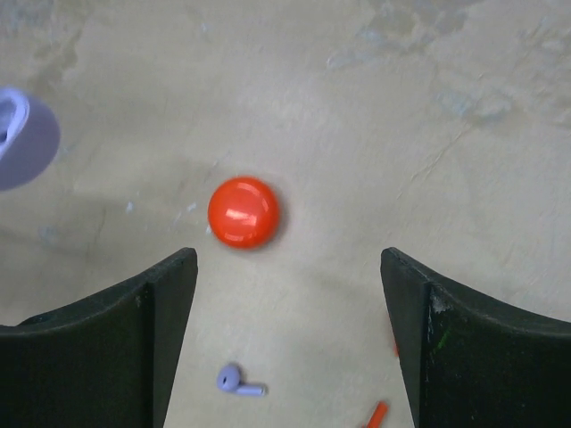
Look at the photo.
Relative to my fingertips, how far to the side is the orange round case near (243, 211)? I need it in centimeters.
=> Seen from the wrist camera, the orange round case near (243, 211) is offset from the fingertips by 3.0cm to the left.
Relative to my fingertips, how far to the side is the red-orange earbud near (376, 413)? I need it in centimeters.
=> Seen from the wrist camera, the red-orange earbud near (376, 413) is offset from the fingertips by 5.3cm to the right.
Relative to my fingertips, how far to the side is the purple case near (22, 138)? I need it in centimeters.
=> Seen from the wrist camera, the purple case near (22, 138) is offset from the fingertips by 11.3cm to the left.
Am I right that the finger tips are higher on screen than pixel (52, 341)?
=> Yes.
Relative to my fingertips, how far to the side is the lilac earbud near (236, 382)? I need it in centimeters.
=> Seen from the wrist camera, the lilac earbud near (236, 382) is offset from the fingertips by 3.5cm to the left.
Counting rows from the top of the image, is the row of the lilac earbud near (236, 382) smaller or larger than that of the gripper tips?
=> The row number is larger for the lilac earbud near (236, 382).
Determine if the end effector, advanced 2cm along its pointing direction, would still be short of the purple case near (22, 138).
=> yes
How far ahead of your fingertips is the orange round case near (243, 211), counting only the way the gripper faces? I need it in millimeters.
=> Depth-wise, along the approach, the orange round case near (243, 211) lies in front of the fingers by 64mm.
